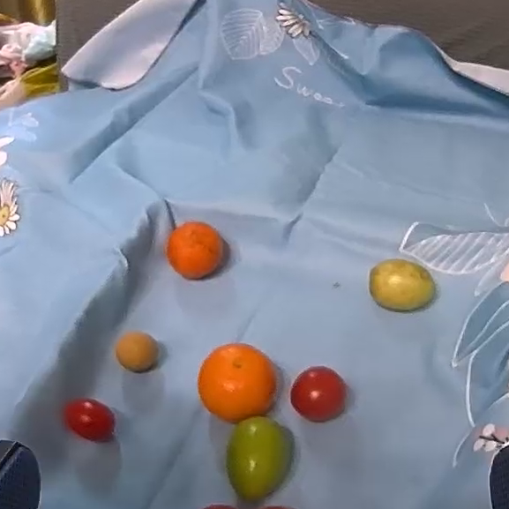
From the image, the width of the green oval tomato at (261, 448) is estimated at 34 mm.
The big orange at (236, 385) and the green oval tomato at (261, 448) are 41 mm apart.
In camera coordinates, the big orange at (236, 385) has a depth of 299 mm.
